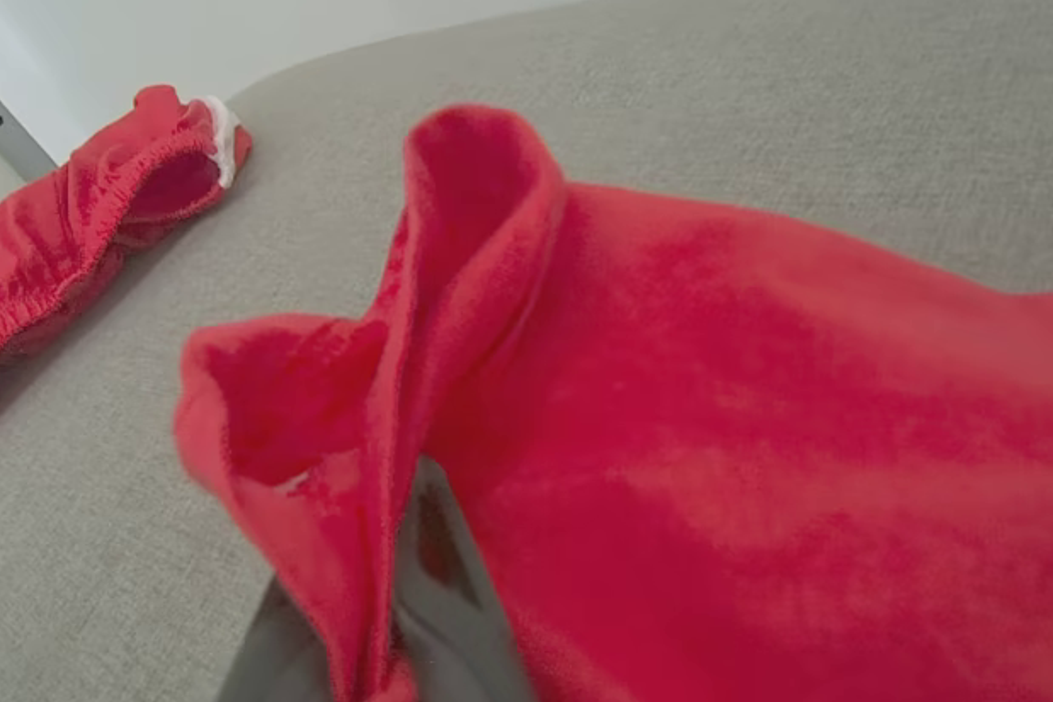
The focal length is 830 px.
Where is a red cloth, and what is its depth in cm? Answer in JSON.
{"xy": [147, 170], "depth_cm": 36.5}
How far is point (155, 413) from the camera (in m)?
0.30
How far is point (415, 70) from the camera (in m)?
0.39
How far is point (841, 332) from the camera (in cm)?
15.1
